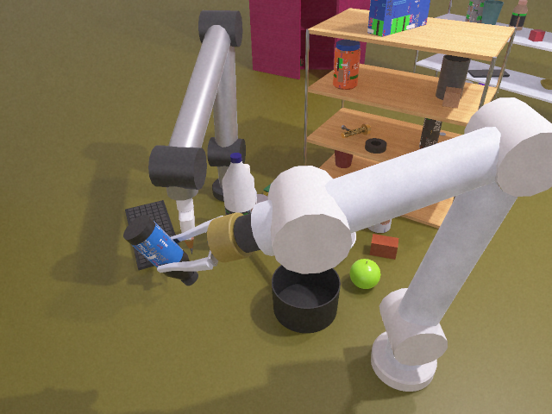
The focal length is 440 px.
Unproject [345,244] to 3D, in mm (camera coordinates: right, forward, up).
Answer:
(93, 586, -50)

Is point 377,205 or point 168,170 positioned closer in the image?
point 377,205

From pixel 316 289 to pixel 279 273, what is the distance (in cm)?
11.8

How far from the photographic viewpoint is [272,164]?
1702mm

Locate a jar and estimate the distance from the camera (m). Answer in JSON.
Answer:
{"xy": [346, 64], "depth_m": 1.295}

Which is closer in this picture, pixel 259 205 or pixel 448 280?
pixel 259 205

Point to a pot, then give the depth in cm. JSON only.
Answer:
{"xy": [305, 297], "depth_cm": 115.5}

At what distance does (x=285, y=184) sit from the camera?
0.62 meters

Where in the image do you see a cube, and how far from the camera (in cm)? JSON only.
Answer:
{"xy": [452, 97], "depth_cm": 121.3}

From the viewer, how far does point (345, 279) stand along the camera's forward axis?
3.968 feet

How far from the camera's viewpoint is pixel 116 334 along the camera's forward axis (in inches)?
42.46

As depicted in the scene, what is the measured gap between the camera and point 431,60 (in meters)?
2.05

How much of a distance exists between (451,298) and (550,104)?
5.681 ft

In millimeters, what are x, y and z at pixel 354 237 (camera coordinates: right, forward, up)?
(229, 1269, -89)

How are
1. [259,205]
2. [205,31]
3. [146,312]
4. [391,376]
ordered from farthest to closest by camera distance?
[205,31]
[146,312]
[391,376]
[259,205]

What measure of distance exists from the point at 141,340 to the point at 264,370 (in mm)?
312

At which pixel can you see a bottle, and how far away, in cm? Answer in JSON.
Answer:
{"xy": [158, 247], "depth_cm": 71.0}

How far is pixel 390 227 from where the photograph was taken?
1.37 metres

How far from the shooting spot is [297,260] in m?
0.60

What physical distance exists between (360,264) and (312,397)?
14.36 inches

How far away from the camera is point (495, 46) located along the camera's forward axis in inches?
43.38
